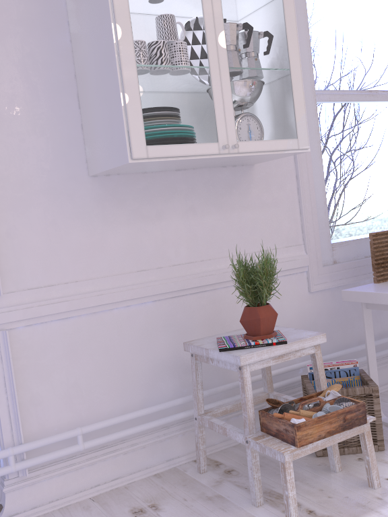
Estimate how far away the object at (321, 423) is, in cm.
207.3
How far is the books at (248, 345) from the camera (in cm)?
222.7
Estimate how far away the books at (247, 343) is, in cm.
222.6
